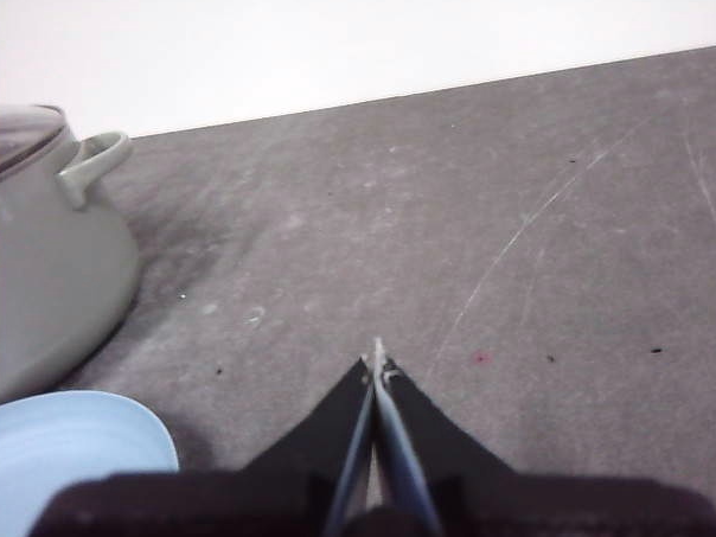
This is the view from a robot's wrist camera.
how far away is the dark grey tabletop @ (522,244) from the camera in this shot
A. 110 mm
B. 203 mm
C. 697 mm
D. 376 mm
D
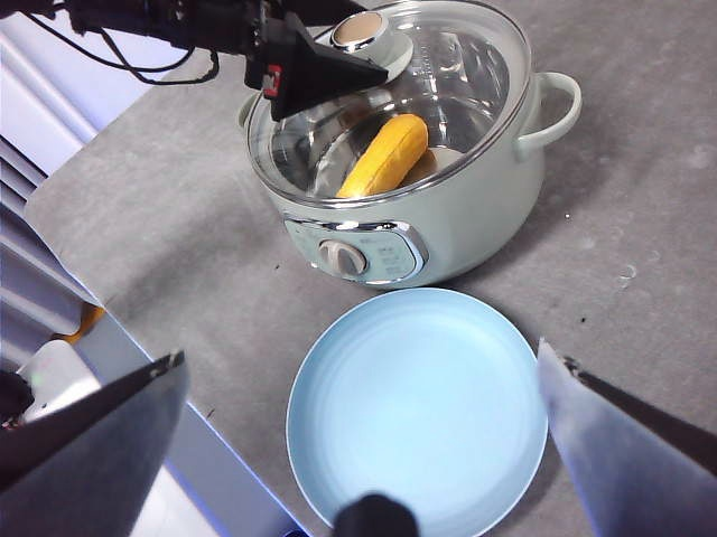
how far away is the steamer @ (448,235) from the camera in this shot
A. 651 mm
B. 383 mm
B
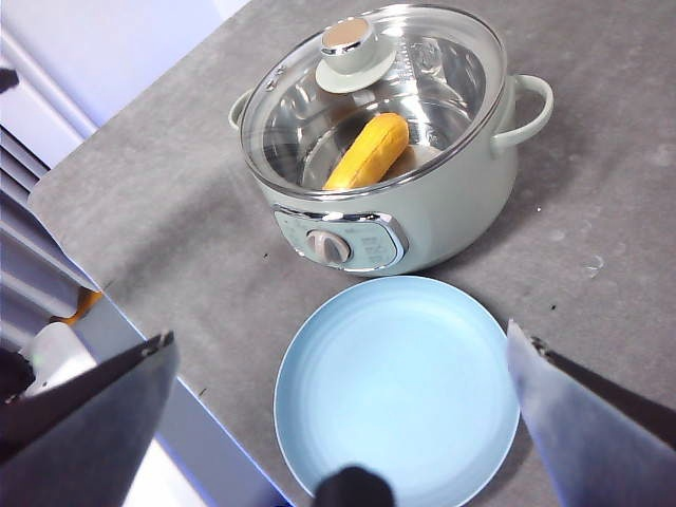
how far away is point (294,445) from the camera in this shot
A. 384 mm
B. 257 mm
A
